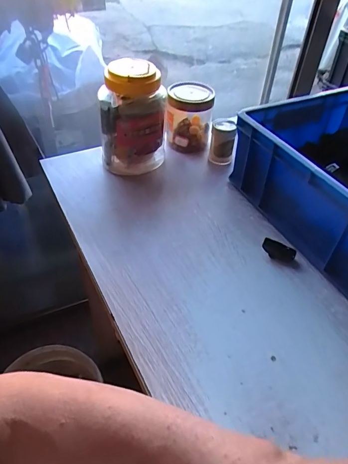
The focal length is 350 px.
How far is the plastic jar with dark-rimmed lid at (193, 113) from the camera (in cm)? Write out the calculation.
Endpoints: (191, 81), (189, 153)
Real span ~ 13.8 cm
Apparent span = sqrt((191 - 189)**2 + (153 - 81)**2) = 72 px
Depth = focal length * real span / apparent span = 350 * 13.8 / 72 = 67.1 cm
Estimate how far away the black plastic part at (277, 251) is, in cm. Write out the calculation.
Endpoints: (262, 244), (294, 258)
Real span ~ 5.0 cm
Apparent span = sqrt((294 - 262)**2 + (258 - 244)**2) = 35 px
Depth = focal length * real span / apparent span = 350 * 5.0 / 35 = 50.0 cm
